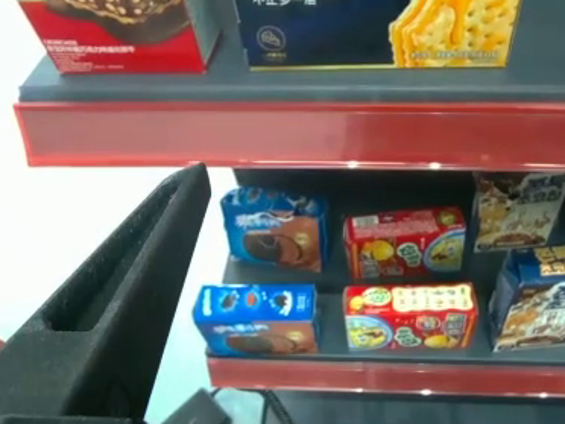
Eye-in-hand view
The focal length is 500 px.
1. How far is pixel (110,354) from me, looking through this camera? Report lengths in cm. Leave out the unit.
8.5
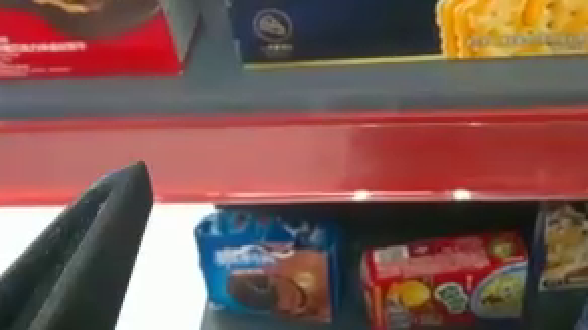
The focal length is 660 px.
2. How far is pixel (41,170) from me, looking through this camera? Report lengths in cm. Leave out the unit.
29.4
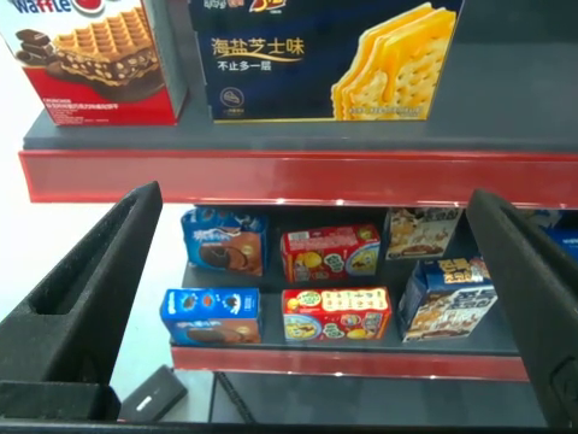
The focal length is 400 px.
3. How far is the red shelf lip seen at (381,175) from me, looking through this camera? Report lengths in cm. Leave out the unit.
26.9
